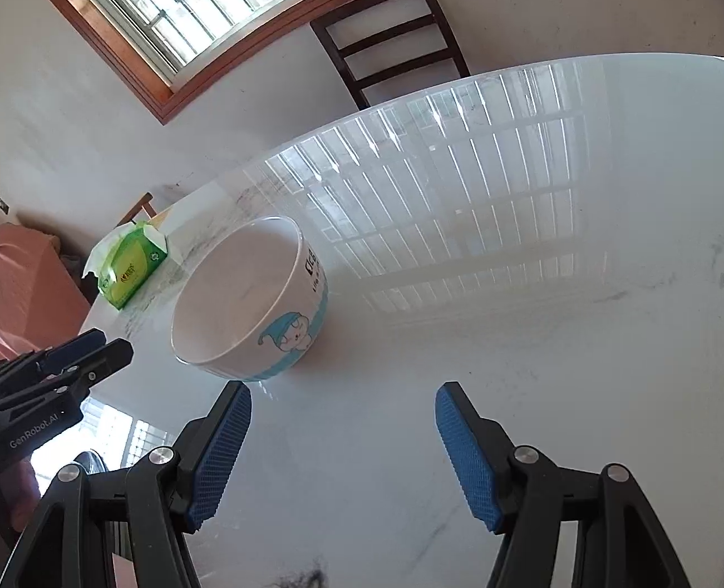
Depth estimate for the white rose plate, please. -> No white rose plate in this image.
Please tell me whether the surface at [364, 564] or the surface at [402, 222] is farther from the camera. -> The surface at [402, 222].
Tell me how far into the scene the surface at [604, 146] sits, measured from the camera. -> 20.1cm.
